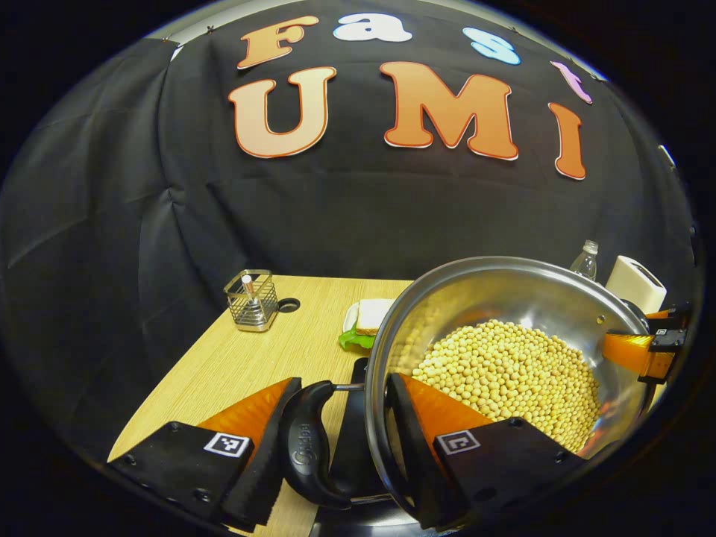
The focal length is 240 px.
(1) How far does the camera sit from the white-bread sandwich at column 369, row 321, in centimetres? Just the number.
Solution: 40.2
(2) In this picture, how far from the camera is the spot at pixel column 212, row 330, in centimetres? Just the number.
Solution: 41.4
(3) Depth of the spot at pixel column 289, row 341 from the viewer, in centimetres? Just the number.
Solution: 40.6
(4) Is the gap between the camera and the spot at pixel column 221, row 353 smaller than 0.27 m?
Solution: nope
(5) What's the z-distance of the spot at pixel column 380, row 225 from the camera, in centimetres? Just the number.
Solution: 63.2
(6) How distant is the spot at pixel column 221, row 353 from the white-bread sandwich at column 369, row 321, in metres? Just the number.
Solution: 0.280
